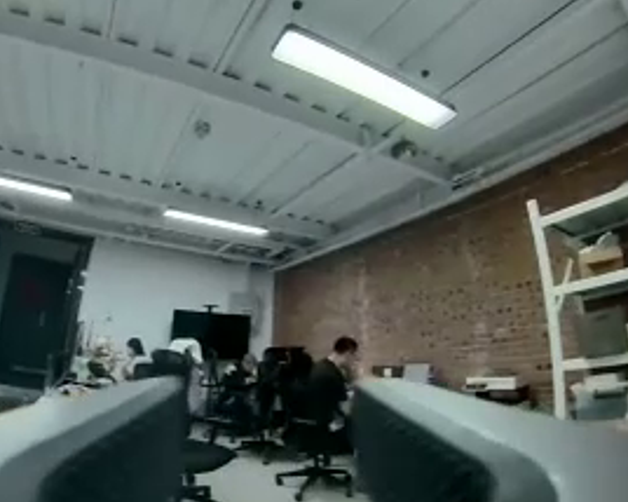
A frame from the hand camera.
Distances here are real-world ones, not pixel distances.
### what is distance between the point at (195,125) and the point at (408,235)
244.9 centimeters.

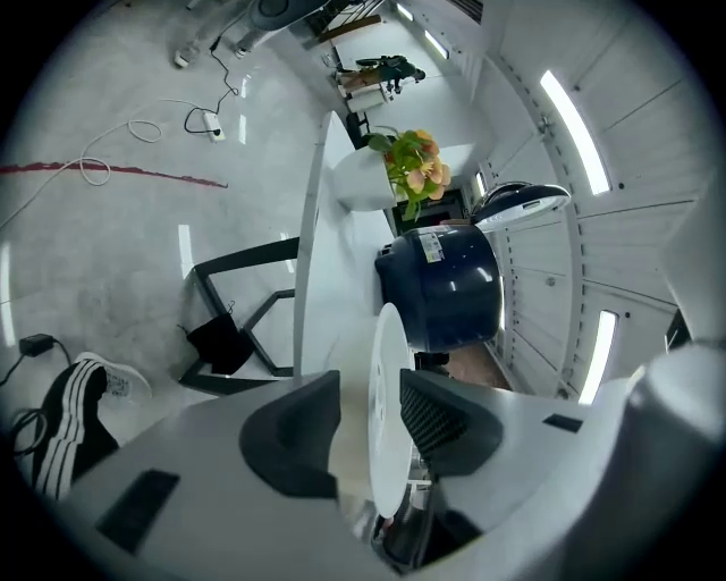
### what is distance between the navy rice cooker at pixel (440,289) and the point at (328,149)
26.9 centimeters.

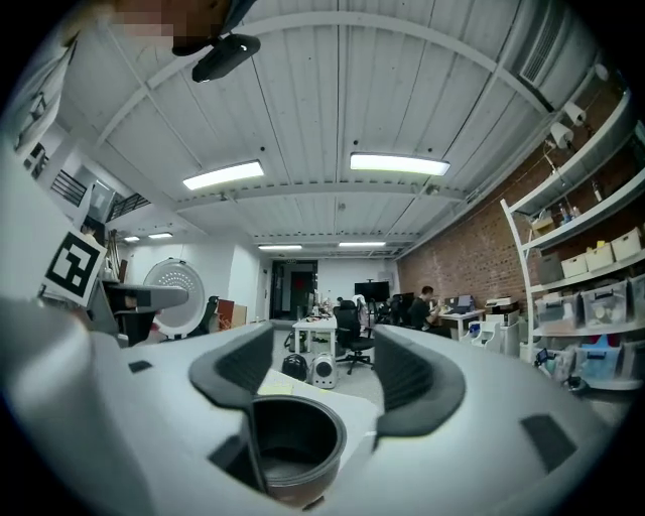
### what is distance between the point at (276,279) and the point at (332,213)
284.6 centimeters.

